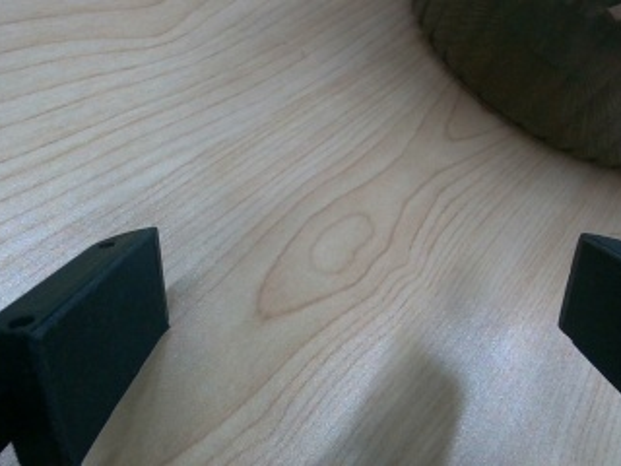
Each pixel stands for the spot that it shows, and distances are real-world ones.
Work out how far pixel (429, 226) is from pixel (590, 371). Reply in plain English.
Best guess: 6.2 cm.
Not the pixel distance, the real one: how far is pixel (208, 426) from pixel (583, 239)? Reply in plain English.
Best guess: 8.6 cm.
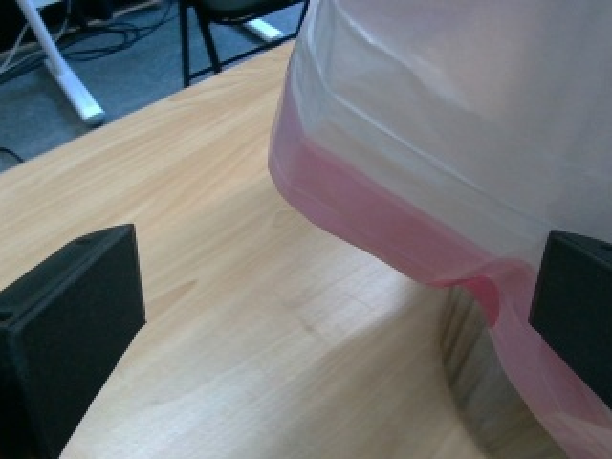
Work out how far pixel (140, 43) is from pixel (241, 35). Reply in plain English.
Best guess: 43.4 cm.
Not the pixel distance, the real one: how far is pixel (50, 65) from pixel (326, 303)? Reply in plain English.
Best guess: 170.6 cm.
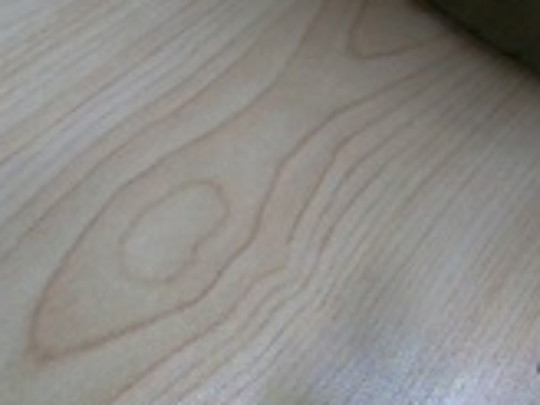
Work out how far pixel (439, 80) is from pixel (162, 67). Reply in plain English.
Best guess: 6.6 cm.
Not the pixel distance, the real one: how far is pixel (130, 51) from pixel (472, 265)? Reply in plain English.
Best guess: 7.7 cm.
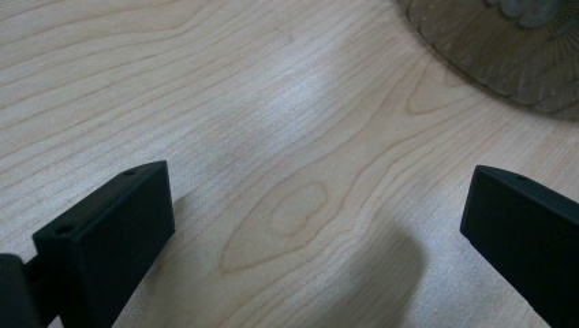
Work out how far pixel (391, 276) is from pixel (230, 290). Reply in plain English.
Best guess: 5.3 cm.
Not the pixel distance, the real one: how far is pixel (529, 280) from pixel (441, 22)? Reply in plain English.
Best guess: 11.3 cm.
